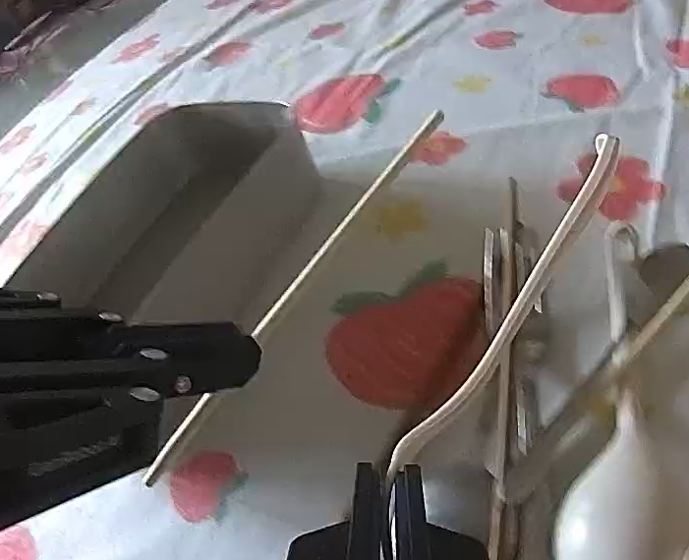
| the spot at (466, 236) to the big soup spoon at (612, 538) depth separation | 14 cm |
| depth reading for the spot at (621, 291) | 25 cm |
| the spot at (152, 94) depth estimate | 55 cm |
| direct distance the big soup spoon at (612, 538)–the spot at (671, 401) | 7 cm |
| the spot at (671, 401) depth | 21 cm |
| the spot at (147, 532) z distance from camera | 24 cm |
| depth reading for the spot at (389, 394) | 25 cm |
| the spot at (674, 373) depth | 22 cm |
